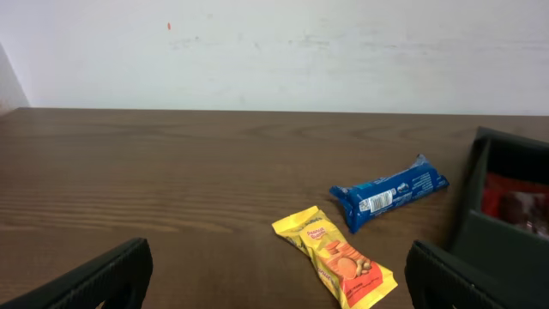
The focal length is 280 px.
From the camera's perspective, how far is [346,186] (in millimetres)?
381

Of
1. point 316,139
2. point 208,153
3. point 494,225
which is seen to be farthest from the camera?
point 316,139

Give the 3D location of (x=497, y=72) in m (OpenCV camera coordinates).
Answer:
(0.449, -0.168, 0.560)

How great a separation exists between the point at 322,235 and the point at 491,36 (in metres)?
0.541

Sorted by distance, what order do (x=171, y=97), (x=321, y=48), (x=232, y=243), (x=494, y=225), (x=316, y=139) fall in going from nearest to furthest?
(x=494, y=225), (x=232, y=243), (x=316, y=139), (x=321, y=48), (x=171, y=97)

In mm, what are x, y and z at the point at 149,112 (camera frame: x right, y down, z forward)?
(-266, -91, 583)

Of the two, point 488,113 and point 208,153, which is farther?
point 488,113

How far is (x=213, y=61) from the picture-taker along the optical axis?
0.553 m

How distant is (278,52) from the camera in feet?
1.787

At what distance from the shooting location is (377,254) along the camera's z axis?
28.6cm

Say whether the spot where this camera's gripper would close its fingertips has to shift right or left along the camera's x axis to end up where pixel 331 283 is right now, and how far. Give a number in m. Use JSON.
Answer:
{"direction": "right", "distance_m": 0.049}

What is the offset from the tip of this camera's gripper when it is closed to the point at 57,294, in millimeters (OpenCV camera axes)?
(-46, -4, -37)

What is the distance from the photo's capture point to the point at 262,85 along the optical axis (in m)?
0.578

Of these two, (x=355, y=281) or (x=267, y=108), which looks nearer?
(x=355, y=281)

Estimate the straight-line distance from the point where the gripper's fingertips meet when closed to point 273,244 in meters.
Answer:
0.209

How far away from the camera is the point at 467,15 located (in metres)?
0.510

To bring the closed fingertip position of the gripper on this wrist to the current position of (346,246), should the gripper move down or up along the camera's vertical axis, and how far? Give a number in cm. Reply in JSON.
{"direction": "down", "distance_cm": 5.1}

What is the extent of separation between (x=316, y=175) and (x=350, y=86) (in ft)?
0.870

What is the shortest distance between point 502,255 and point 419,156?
0.171 m

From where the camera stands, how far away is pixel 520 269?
0.746 feet

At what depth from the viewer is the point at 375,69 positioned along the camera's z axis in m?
0.562

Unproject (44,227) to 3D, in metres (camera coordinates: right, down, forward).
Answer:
(-0.258, 0.080, 0.306)

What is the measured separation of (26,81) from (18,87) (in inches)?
0.93

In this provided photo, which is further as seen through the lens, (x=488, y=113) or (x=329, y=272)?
(x=488, y=113)

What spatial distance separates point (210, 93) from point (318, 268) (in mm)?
443

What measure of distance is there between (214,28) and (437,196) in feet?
1.533

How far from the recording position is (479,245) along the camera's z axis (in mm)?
238
